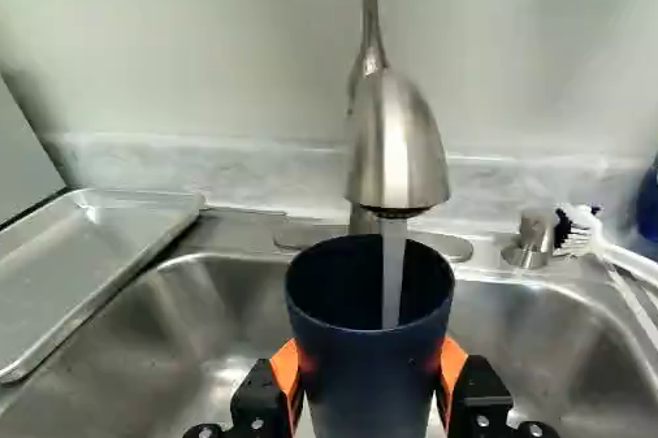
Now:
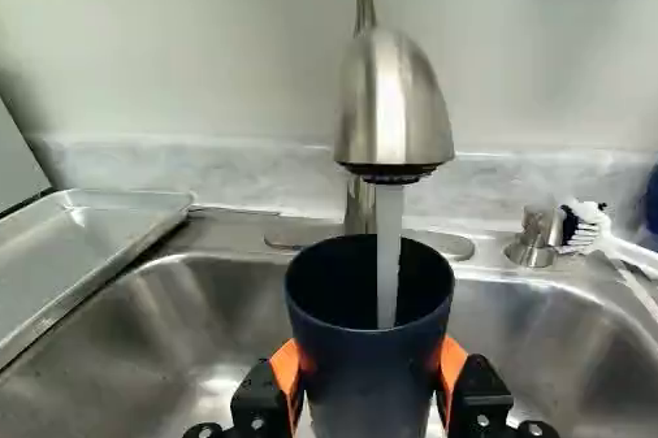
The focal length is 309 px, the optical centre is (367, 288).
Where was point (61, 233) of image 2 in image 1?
[79, 232]
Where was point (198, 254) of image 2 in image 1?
[210, 253]
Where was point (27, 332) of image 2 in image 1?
[60, 331]
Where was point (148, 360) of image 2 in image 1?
[166, 353]
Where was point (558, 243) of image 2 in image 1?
[551, 247]
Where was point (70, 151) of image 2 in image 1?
[83, 150]
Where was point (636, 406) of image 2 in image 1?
[617, 399]
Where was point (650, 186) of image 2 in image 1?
[642, 190]
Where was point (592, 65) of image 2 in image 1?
[589, 73]
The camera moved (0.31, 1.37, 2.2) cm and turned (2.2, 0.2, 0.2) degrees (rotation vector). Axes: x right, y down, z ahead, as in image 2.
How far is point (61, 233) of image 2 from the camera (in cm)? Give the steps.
In image 1: (79, 232)
Lens distortion: too large to triangulate
Estimated depth ≈ 42.1 cm
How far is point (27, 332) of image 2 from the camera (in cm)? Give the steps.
In image 1: (60, 331)
Lens distortion: too large to triangulate
Estimated depth ≈ 24.5 cm
